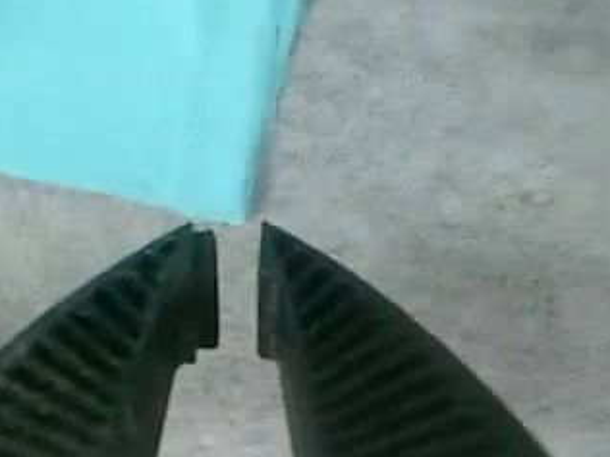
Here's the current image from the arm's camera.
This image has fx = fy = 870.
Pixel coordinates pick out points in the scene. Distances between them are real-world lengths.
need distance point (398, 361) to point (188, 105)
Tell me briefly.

Somewhere around 0.089 metres.

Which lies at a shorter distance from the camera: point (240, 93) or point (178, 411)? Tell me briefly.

point (240, 93)

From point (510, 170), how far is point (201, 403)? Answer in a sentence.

It comes to 0.110 metres.

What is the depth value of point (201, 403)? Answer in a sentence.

I'd say 0.238 metres.

